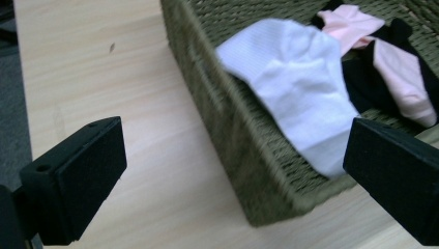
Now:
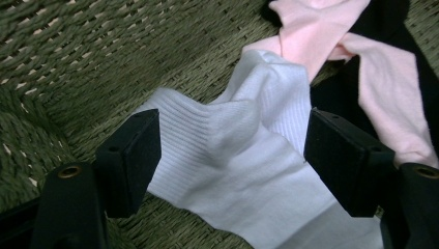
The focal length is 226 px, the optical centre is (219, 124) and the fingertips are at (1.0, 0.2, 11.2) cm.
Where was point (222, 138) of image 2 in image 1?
[289, 42]
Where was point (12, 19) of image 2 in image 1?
out of view
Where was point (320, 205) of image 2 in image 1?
[344, 123]
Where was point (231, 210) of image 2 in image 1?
[284, 100]
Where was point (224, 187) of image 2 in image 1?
[283, 78]
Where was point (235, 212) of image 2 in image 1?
[286, 103]
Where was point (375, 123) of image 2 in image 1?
[383, 75]
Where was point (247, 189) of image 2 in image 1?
[297, 86]
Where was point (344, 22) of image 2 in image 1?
[366, 29]
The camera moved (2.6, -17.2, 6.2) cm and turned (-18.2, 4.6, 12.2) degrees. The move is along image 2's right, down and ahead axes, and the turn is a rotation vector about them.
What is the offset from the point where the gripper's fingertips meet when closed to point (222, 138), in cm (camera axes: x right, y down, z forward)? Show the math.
Same point in image 1: (289, 42)
Lens distortion: small
Without the rotation = (289, 42) rotated by (18.2, -4.6, -12.2) degrees = (251, -65)
Shift in y = -65 - 138 = -203 px
Pixels from centre = -65 - 124 = -189 px
Depth = (focal length · move down - pixels from centre · move ahead) / shift = (226 · (-17.2) - (-189) · 6.2) / (-203) = (-3887.2 - (-1171.8)) / (-203) = -2715.4 / (-203) = 13.4 cm
Right of the camera = (x - centre x) · depth / focal length = (222 - 219) · 13.4 / 226 = 0.2 cm
Down from the camera = (y - centre y) · depth / focal length = (138 - 124) · 13.4 / 226 = 0.8 cm
From the fingertips = (right, down, depth) - fingertips = (0.2, 0.8, 13.4) - (1.0, 0.2, 11.2) = (-0.8, 0.6, 2.2) cm
Would closing now pinch that exact spot? no
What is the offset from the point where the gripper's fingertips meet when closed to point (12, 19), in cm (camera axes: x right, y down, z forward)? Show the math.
Same point in image 1: out of view, so can't triangulate
Depth ≈ 12.0 cm
Right of the camera = (x - centre x) · depth / focal length = (12 - 219) · 12.0 / 226 = -11.0 cm
Down from the camera = (y - centre y) · depth / focal length = (19 - 124) · 12.0 / 226 = -5.6 cm
From the fingertips = (right, down, depth) - fingertips = (-11.0, -5.6, 12.0) - (1.0, 0.2, 11.2) = (-12.0, -5.8, 0.8) cm
Would closing now pinch that exact spot? no
